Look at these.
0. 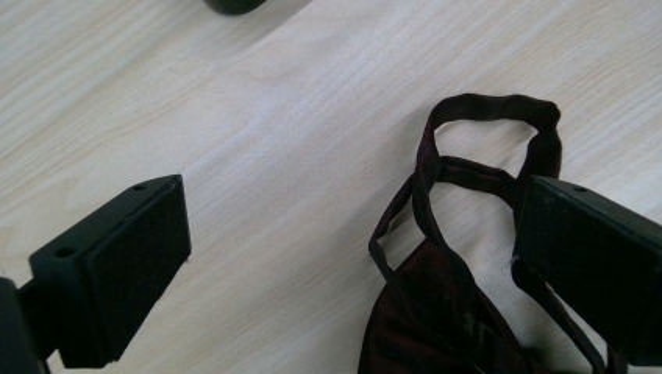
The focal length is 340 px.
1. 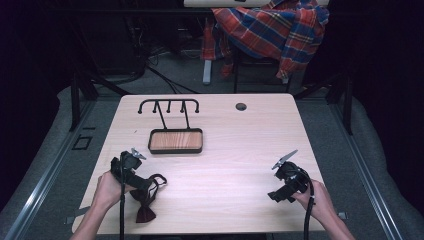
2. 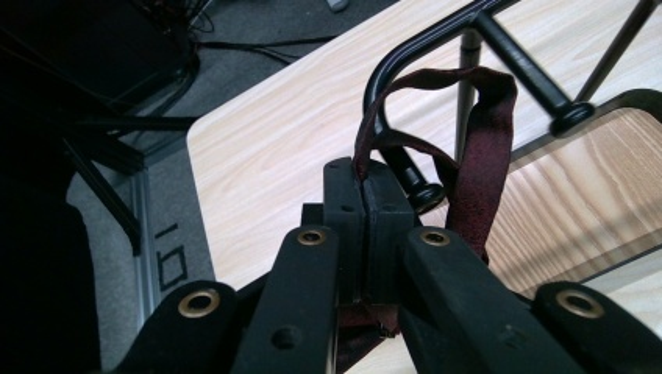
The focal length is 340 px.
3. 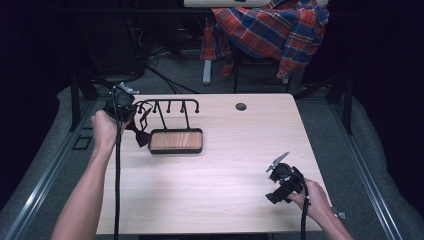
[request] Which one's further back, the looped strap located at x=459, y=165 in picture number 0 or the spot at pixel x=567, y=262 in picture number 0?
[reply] The looped strap located at x=459, y=165 in picture number 0
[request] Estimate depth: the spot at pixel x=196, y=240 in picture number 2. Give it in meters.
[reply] 1.110 metres
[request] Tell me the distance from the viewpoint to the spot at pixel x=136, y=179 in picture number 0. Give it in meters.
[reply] 0.152 metres
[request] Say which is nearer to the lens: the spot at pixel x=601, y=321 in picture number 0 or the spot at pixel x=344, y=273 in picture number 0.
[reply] The spot at pixel x=601, y=321 in picture number 0
